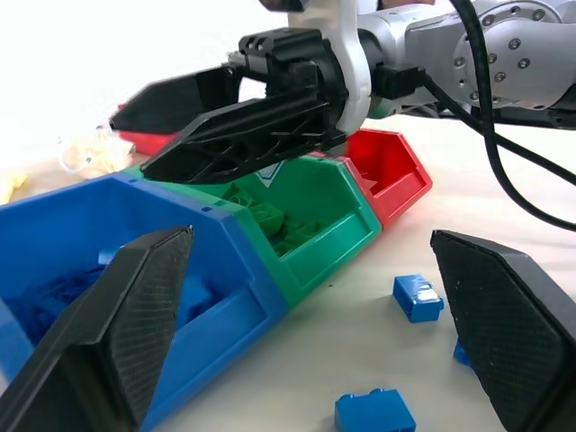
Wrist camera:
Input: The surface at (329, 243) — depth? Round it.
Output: 26 centimetres
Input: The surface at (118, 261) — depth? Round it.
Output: 7 centimetres
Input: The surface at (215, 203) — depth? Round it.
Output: 22 centimetres
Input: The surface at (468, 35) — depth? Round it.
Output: 16 centimetres
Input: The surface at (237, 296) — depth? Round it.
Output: 20 centimetres
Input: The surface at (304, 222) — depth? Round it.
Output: 33 centimetres
